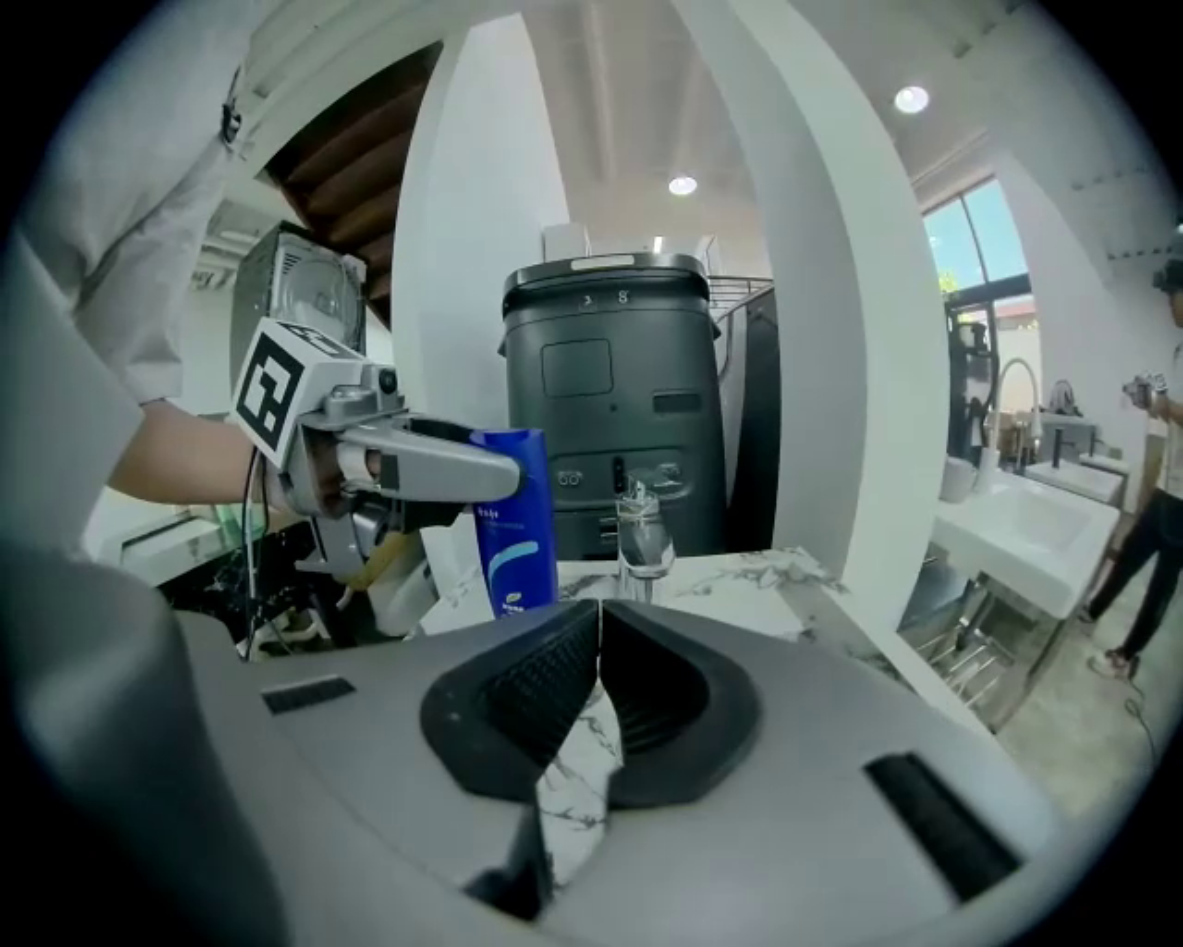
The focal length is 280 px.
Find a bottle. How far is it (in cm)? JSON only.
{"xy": [516, 528], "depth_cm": 15.7}
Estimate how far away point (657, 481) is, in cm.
63.9
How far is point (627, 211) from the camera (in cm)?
387.5
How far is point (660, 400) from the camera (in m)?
0.608
